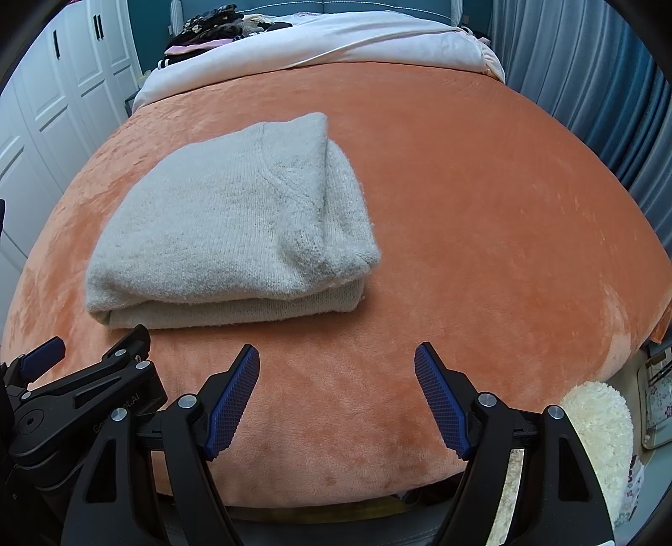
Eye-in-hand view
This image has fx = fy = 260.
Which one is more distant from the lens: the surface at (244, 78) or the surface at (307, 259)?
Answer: It's the surface at (244, 78).
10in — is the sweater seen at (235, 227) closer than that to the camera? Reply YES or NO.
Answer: YES
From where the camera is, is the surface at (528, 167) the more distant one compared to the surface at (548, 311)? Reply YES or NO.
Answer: YES
